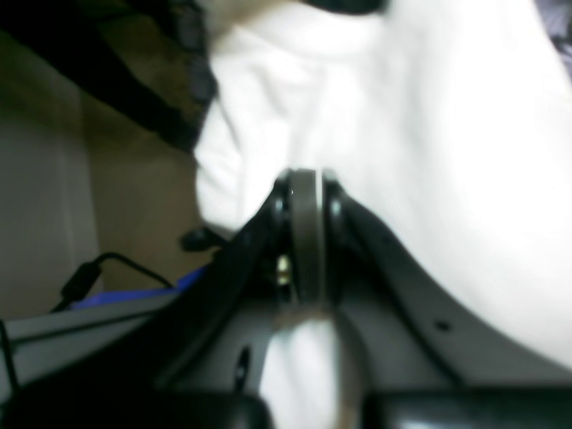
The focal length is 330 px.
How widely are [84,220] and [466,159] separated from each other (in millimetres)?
1514

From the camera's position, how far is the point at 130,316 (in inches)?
9.55

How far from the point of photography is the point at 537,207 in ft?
0.400

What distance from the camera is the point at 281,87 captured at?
173 millimetres

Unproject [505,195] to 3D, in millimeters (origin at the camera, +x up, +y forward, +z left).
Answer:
(8, 126, -91)

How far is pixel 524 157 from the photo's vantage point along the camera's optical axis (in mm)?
126

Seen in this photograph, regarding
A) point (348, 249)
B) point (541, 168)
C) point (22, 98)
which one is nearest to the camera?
point (348, 249)

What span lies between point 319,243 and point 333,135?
8.0 centimetres

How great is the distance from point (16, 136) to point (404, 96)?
155.6cm

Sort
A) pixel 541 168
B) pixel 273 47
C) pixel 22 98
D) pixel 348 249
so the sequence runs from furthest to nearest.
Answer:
1. pixel 22 98
2. pixel 273 47
3. pixel 541 168
4. pixel 348 249

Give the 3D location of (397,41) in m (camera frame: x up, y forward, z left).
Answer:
(0.082, 0.149, -0.053)

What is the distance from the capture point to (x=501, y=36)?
13.3 centimetres

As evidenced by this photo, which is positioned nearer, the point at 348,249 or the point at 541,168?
the point at 348,249

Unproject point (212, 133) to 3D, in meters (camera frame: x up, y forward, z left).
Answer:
(0.045, 0.185, 0.040)

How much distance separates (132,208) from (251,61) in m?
1.303

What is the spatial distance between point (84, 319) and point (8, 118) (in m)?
1.444

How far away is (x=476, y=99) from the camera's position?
133 millimetres

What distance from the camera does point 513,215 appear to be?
0.125 m

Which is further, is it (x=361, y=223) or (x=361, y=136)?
(x=361, y=136)

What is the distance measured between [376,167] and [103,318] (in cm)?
20.1

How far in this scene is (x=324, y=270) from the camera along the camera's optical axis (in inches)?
3.81

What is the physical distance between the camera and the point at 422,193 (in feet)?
0.454
